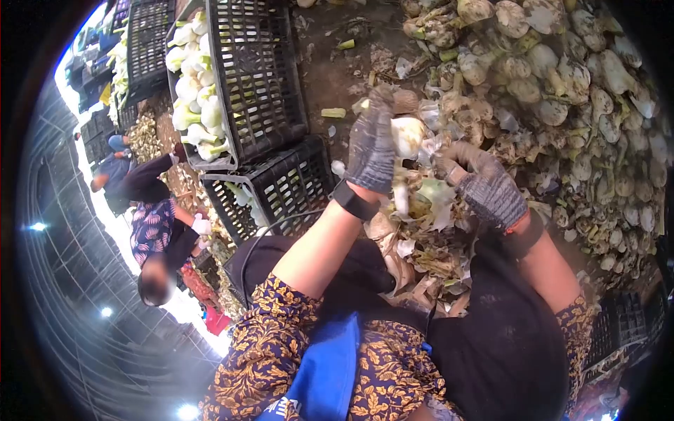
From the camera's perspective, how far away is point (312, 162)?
1.577 feet

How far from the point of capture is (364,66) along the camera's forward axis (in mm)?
363

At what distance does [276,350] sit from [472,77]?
1.392ft

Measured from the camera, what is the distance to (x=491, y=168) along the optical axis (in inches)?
7.67

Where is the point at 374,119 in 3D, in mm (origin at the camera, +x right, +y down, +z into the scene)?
(21, -94, 191)

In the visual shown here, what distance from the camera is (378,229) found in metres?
0.520

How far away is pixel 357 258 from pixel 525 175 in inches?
15.68

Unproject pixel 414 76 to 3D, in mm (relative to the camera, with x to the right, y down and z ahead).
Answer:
(116, -264, 331)

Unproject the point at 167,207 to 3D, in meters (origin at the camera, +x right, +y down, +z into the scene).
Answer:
(-0.986, -0.052, 0.842)

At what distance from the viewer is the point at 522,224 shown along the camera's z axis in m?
0.177

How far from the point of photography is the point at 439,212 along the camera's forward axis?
335 millimetres

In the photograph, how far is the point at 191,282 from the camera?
76.53 inches

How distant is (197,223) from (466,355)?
1260 millimetres

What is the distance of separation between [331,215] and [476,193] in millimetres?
160

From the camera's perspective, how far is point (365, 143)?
212 mm

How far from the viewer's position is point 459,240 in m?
0.415

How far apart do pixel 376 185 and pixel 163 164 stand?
1404 mm

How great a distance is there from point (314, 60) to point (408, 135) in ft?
1.186
